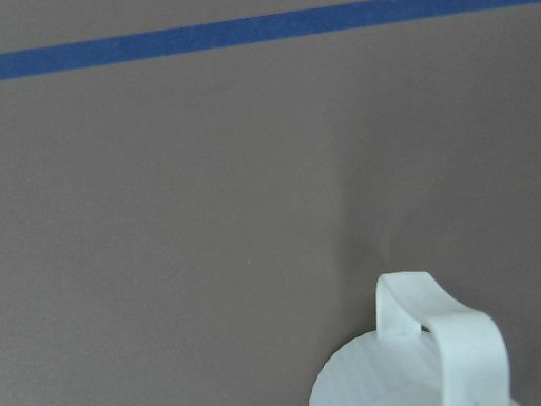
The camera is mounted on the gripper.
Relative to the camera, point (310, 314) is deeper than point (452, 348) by 0.079 m.
